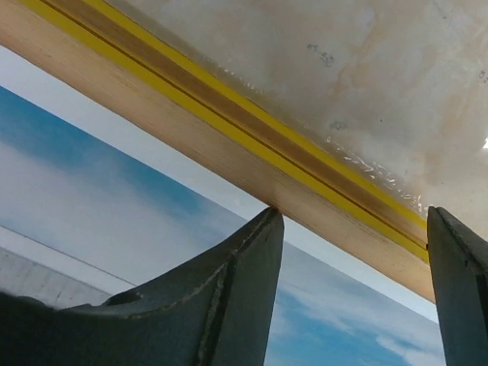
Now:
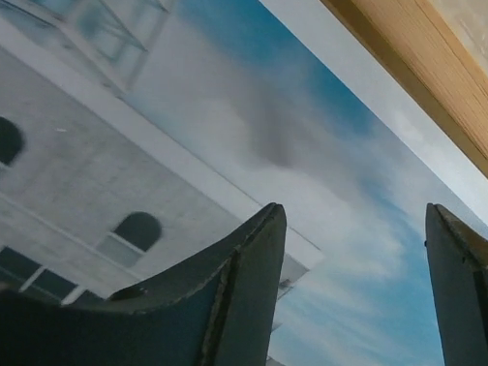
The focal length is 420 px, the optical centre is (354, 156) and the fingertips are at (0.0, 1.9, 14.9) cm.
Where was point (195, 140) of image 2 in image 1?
[47, 236]
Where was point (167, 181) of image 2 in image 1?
[35, 270]
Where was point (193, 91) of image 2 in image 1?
[23, 194]
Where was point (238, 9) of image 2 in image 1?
[30, 119]
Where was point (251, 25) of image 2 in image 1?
[49, 133]
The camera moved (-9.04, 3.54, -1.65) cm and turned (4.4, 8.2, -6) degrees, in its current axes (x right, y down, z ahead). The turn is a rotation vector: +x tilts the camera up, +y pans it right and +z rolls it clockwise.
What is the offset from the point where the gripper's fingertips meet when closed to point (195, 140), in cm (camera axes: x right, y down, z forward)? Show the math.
Same point in image 1: (47, 236)
Lens distortion: small
With the camera's turn undone = (47, 236) rotated by (-4.4, -8.2, 6) degrees = (-73, 242)
Parallax in x = -73 - 195 = -268 px
Pixels from centre = -73 - 354 = -427 px
Depth = (focal length * move right - pixels from centre * move ahead) / parallax = (420 * (-9.04) - (-427) * (-1.65)) / (-268) = (-3796.8 - 704.55) / (-268) = -4501.35 / (-268) = 16.8 cm
Right of the camera = (x - centre x) * depth / focal length = (195 - 354) * 16.8 / 420 = -6.4 cm
Down from the camera = (y - centre y) * depth / focal length = (140 - 156) * 16.8 / 420 = -0.6 cm
From the fingertips = (right, down, depth) - fingertips = (-6.4, -0.6, 16.8) - (0.0, 1.9, 14.9) = (-6.4, -2.5, 1.9) cm
Is that point where the fingertips would close? no
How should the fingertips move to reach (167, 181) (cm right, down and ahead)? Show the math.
Same point in image 1: (35, 270)
Lens distortion: small
With the camera's turn undone = (35, 270) rotated by (-4.4, -8.2, 6) degrees = (-96, 281)
Parallax in x = -96 - 167 = -263 px
Pixels from centre = -96 - 354 = -450 px
Depth = (focal length * move right - pixels from centre * move ahead) / parallax = (420 * (-9.04) - (-450) * (-1.65)) / (-263) = (-3796.8 - 742.5) / (-263) = -4539.3 / (-263) = 17.3 cm
Right of the camera = (x - centre x) * depth / focal length = (167 - 354) * 17.3 / 420 = -7.7 cm
Down from the camera = (y - centre y) * depth / focal length = (181 - 156) * 17.3 / 420 = 1.0 cm
From the fingertips = (right, down, depth) - fingertips = (-7.7, 1.0, 17.3) - (0.0, 1.9, 14.9) = (-7.7, -0.9, 2.4) cm
Is that point where the fingertips would close? no
